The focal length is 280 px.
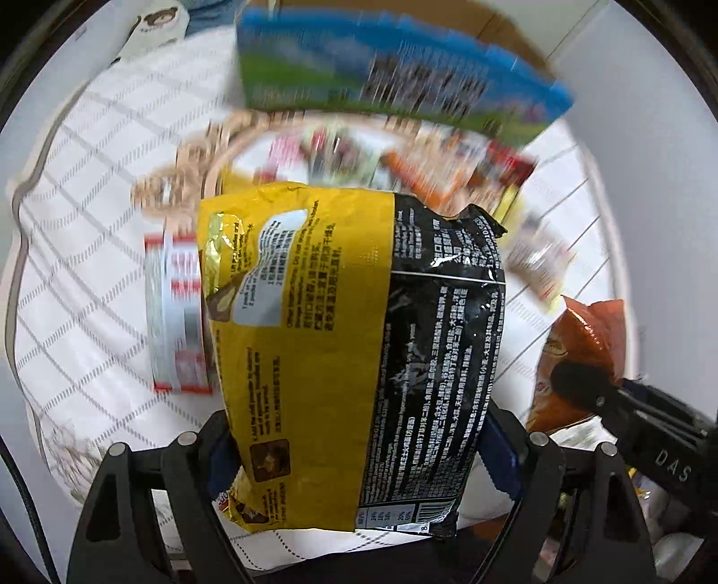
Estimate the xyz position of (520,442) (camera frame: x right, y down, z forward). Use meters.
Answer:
(0.048, 0.039, 0.069)

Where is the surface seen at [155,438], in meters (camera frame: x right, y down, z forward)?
(-0.177, 0.106, 0.174)

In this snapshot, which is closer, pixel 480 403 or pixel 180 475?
pixel 180 475

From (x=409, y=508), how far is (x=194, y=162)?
0.29 m

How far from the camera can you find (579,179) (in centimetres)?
28.2

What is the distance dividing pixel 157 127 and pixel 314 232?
0.920 ft

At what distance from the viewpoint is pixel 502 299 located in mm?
73

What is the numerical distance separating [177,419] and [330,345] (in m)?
0.19

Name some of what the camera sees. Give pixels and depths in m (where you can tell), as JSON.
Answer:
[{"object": "yellow-and-black packet", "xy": [354, 359], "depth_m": 0.072}, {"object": "bench", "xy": [90, 269]}]

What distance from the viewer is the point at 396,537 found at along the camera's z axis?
23.3 centimetres

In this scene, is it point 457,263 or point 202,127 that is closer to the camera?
point 457,263

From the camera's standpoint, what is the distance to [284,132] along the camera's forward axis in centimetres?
21.5

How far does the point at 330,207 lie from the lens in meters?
0.08

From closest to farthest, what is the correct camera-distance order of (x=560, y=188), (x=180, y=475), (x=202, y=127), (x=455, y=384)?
(x=180, y=475) → (x=455, y=384) → (x=202, y=127) → (x=560, y=188)

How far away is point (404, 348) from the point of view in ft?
0.24

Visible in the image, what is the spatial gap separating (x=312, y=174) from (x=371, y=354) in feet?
0.66

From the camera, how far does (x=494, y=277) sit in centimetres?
7.2

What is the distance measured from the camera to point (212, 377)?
0.19m
